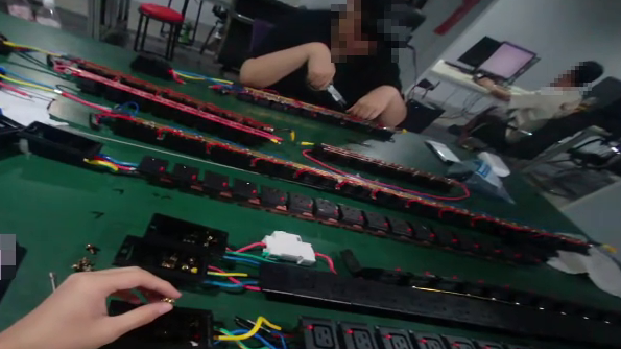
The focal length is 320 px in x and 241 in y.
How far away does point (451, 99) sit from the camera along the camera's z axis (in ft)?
19.045

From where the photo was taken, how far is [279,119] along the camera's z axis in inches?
43.39

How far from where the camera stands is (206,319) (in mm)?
285

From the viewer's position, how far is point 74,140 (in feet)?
1.565

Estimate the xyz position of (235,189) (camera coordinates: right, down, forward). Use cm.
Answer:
(-12.6, 3.0, 55.9)

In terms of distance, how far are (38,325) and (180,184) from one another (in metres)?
0.384

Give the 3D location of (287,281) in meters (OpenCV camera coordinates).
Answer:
(-0.023, 0.176, 0.395)

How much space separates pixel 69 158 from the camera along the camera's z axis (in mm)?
461

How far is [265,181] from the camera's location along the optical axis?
26.90 inches

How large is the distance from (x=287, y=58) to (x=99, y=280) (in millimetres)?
1002

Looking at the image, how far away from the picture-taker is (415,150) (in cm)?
127.1

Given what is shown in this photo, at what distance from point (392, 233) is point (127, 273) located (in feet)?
1.795

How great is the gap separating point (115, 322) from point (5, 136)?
0.453 m

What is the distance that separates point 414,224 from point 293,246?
1.064 feet

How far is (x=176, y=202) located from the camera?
1.619ft

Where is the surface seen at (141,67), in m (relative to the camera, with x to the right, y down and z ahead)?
(-0.449, -0.379, 0.901)

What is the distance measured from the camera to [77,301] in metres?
0.177

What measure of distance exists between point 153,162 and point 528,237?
0.906 meters
